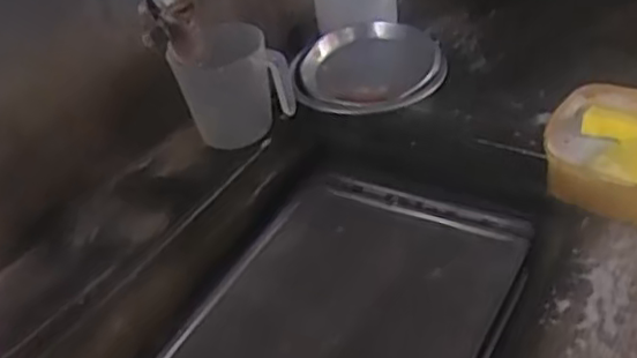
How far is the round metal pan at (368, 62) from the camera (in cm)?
109.7
